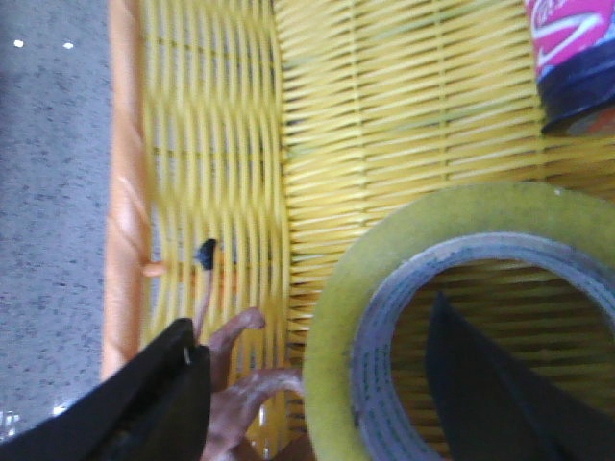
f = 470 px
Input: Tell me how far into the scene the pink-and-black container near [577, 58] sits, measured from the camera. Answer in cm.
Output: About 14 cm.
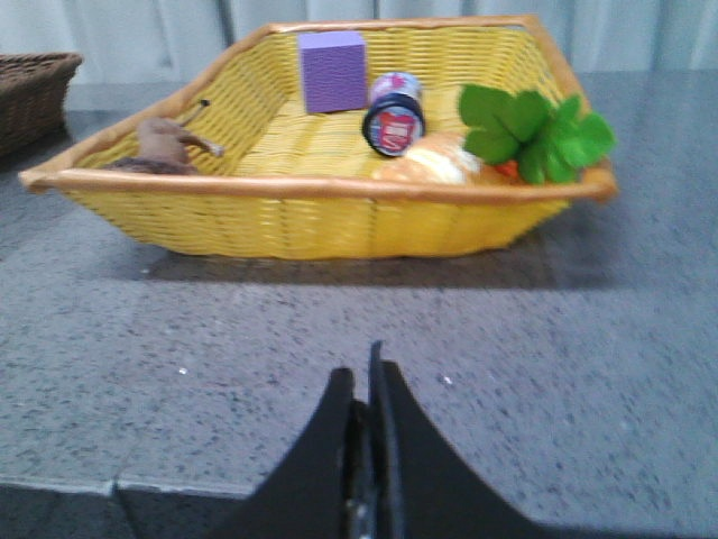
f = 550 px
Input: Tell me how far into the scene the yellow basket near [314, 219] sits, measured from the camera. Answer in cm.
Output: About 28 cm.
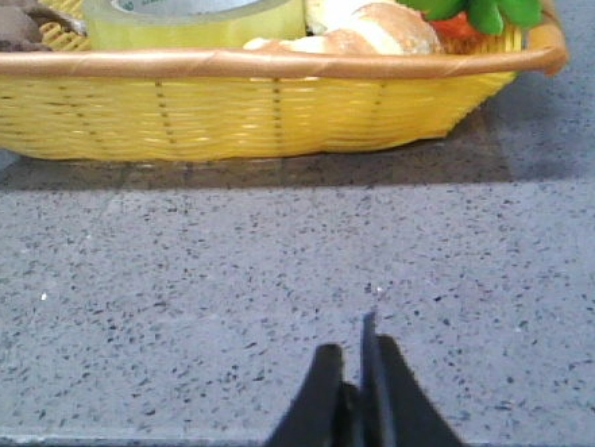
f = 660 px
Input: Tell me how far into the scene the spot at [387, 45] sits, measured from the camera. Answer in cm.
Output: About 29 cm.
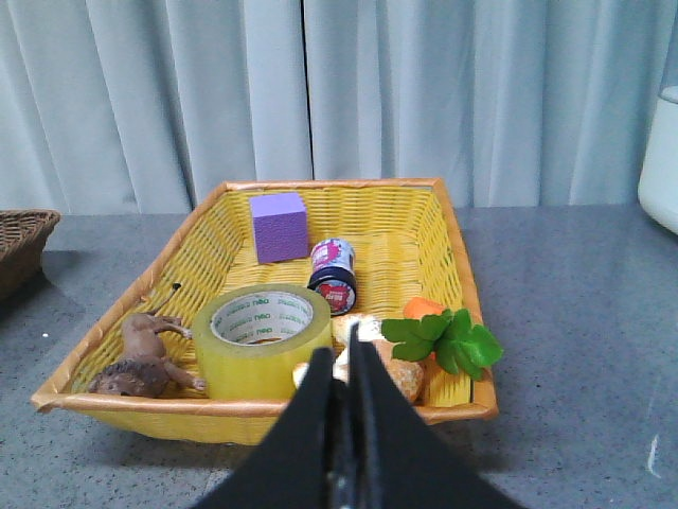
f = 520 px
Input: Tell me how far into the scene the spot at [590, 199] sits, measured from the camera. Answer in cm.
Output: About 77 cm.
